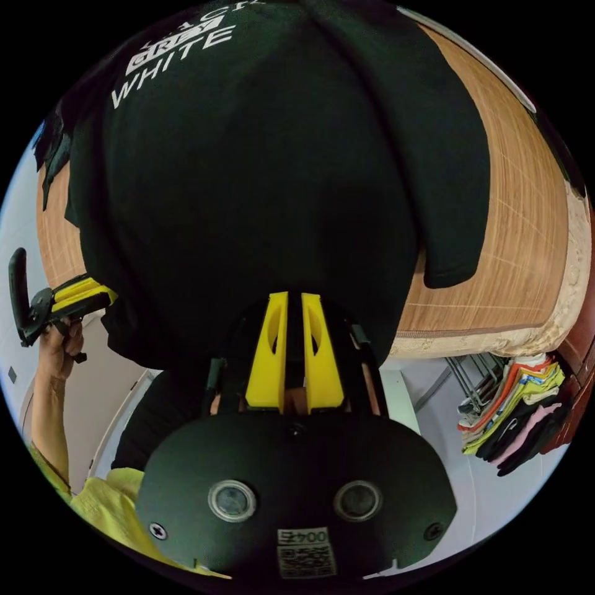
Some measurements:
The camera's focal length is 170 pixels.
depth reading for the spot at (298, 190) - 0.127 m
distance camera to the spot at (233, 209) - 0.138 m
depth at the spot at (154, 222) - 0.144 m
measured distance the spot at (291, 177) to the spot at (233, 209) - 0.059 m
range to the spot at (379, 263) - 0.148 m
